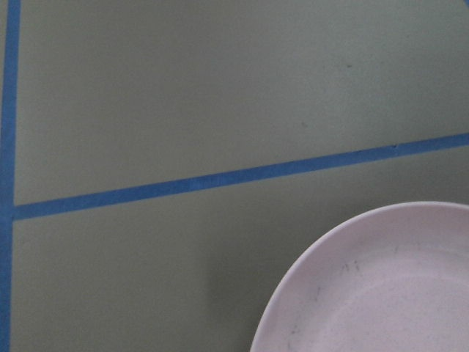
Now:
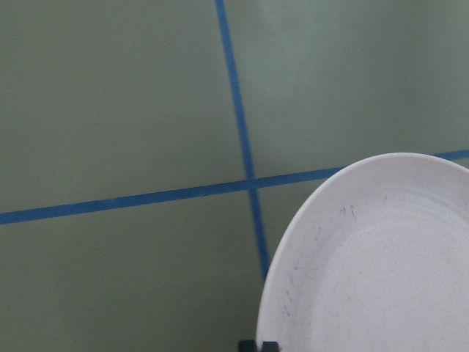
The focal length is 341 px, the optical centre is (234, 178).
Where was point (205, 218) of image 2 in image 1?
out of view
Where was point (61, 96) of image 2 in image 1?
[318, 35]
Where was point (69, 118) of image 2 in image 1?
[335, 56]
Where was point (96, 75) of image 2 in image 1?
[348, 12]
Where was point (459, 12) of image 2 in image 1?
out of view
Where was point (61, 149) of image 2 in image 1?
[337, 89]
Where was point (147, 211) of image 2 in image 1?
[456, 153]
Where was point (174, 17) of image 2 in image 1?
out of view
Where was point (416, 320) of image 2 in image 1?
out of view
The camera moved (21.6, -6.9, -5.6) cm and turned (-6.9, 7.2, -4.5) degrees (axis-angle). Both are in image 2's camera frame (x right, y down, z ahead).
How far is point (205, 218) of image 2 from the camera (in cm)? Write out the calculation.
Match in image 1: out of view, so can't triangulate
Depth by eye ≈ 33.2 cm
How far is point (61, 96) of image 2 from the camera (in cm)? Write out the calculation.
Match in image 1: (318, 35)
Lens distortion: small
Corrected for the turn = (318, 35) rotated by (6.9, -7.2, 4.5) degrees = (290, -6)
Shift in x = 290 - 61 = 229 px
Pixels from centre = 290 - 234 = 56 px
Depth = (focal length × move right - pixels from centre × move ahead) / shift = (341 × 21.6 - 56 × (-5.6)) / 229 = (7365.6 - (-313.6)) / 229 = 7679.2 / 229 = 33.5 cm
